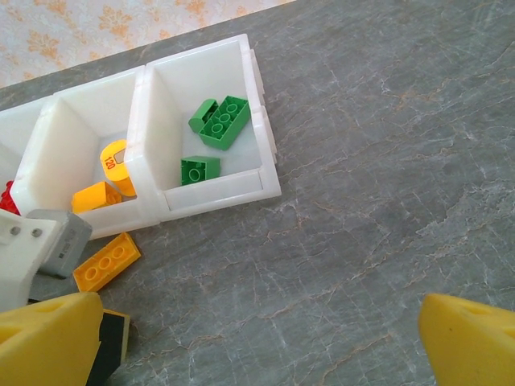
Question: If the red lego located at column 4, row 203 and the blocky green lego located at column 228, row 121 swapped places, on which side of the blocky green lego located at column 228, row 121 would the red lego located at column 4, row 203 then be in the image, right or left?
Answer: right

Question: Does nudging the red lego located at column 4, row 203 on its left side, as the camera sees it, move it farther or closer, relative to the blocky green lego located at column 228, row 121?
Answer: closer

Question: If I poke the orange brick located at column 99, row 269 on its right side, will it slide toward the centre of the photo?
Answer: no

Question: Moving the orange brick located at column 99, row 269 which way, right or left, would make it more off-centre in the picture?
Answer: left

